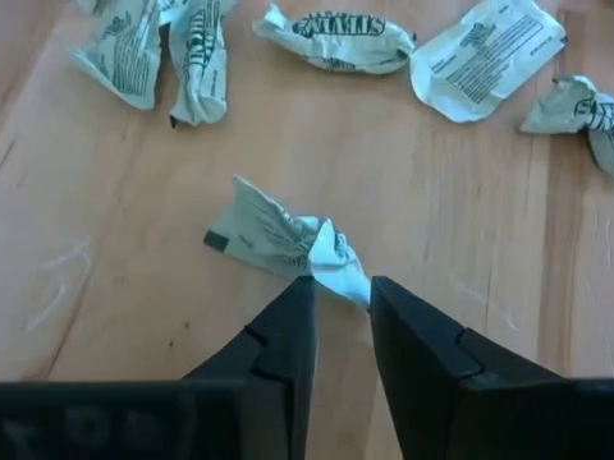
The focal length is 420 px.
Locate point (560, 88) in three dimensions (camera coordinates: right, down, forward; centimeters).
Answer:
(7.9, -4.4, 12.8)

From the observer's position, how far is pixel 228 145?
13.5 centimetres

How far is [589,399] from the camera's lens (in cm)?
3.8

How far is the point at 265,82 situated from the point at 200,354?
3.54 inches

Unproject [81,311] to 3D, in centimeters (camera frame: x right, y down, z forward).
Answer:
(-6.4, 2.3, 12.0)

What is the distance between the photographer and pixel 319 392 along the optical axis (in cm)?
11.4

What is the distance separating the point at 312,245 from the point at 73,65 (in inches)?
4.13

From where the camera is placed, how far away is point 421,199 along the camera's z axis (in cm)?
13.0

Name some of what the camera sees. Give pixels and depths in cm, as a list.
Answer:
- table [60, 256]: 12.4 cm

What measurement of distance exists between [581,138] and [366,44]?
7.8 cm

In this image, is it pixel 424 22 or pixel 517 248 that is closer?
pixel 517 248

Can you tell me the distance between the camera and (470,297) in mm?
122

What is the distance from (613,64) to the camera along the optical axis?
0.146m

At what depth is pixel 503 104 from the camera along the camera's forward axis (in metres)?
0.140

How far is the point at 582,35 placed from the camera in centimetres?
15.0

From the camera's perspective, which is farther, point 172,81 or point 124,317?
point 172,81

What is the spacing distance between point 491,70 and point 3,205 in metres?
0.164

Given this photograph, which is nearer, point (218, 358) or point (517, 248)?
point (218, 358)
